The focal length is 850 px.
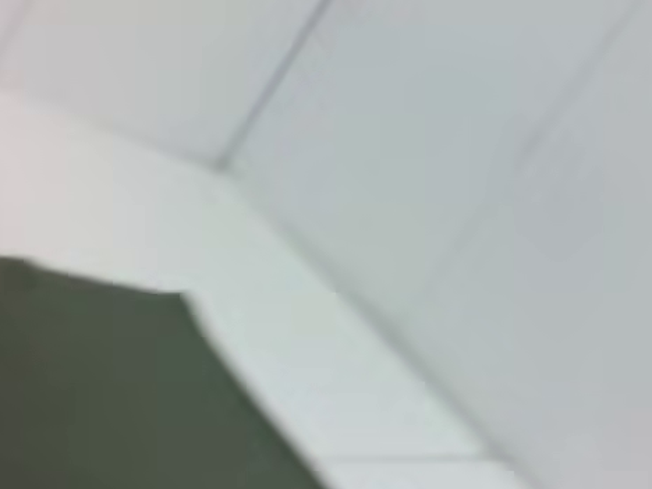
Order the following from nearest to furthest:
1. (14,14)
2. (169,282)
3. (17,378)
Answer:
(17,378) < (169,282) < (14,14)

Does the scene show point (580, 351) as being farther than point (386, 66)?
No

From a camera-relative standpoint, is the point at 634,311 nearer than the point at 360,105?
Yes

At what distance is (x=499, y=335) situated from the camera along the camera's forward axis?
955mm

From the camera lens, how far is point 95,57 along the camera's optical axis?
0.995 metres

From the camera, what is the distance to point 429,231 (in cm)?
103.5

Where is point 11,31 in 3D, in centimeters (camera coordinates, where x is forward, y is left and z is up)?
(91.8, 33.3, 22.6)

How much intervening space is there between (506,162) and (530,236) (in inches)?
3.69

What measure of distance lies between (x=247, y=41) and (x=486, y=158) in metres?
0.355

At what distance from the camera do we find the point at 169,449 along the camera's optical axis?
51.6cm

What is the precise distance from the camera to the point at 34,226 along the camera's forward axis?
67.1cm

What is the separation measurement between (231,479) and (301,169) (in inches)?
27.58

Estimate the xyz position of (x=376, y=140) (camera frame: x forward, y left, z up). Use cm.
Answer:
(110.8, -6.6, 13.6)

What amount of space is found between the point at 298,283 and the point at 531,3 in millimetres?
424

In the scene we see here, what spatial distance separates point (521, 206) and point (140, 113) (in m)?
0.486

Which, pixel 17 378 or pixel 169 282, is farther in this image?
pixel 169 282

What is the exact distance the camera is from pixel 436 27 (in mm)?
1077

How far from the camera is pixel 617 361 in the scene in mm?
867

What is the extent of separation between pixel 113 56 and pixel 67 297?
0.483 metres

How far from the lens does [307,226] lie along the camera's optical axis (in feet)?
3.678

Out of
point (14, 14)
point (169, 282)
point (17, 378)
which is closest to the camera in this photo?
point (17, 378)

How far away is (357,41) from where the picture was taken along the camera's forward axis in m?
1.153

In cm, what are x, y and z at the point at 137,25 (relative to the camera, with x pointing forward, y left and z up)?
(100.3, 21.9, 25.4)
